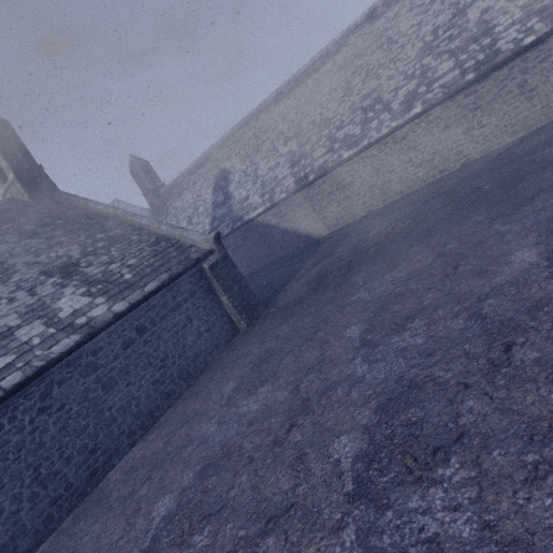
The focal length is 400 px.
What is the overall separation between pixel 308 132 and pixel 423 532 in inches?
814

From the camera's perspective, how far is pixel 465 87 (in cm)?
1560

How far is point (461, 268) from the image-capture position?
8.27 meters

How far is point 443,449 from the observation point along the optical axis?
4.56m

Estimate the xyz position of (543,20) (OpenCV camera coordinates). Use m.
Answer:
(9.34, -9.07, 14.07)

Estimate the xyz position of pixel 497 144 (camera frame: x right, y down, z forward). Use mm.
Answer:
(8763, -5356, 16228)

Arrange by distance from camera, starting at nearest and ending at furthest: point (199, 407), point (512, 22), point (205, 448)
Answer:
point (205, 448) → point (199, 407) → point (512, 22)

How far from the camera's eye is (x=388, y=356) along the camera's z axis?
6.86 meters

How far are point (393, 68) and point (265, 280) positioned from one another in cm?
1180

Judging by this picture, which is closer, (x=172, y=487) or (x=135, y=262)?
(x=172, y=487)

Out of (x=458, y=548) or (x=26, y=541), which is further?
(x=26, y=541)

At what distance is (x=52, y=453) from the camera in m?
8.41

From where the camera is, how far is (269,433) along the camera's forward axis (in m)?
6.80

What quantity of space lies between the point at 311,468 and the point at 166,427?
17.5 ft

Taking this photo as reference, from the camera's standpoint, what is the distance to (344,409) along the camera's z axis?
20.4 ft

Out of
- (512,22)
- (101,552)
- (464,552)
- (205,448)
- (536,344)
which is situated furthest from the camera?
(512,22)

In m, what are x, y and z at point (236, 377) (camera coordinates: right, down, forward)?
(-1.04, 2.45, 9.98)

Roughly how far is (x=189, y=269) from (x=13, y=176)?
9.06 metres

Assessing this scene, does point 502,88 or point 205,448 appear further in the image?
point 502,88

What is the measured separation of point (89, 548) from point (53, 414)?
2993 mm

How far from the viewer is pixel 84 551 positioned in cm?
676

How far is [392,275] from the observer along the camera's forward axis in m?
10.1

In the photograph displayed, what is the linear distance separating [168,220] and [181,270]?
20.1 m
